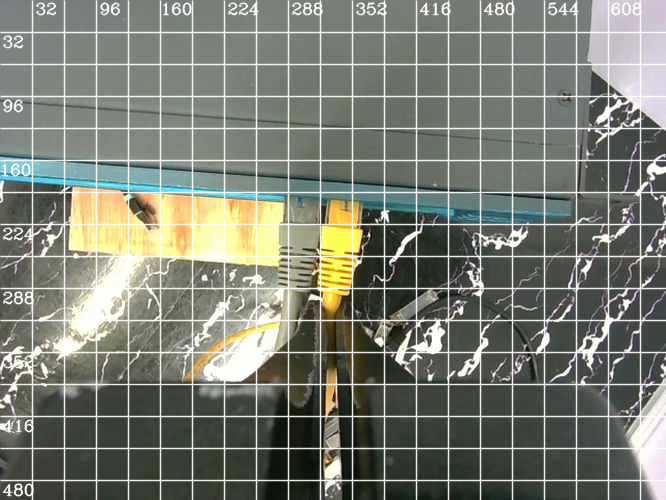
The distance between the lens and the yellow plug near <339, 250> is 13.1 cm.
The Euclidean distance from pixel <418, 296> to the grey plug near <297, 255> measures 33.3 cm.
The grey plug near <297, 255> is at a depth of 13.2 cm.
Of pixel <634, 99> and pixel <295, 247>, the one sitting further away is pixel <634, 99>.
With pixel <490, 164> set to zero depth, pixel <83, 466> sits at -9.1 cm.
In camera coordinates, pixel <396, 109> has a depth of 12.0 cm.
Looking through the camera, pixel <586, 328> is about 46.9 cm away.
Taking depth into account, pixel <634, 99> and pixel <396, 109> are 48.6 cm apart.
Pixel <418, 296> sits 44.6 cm from the camera.
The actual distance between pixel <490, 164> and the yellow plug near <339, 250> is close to 5.3 cm.
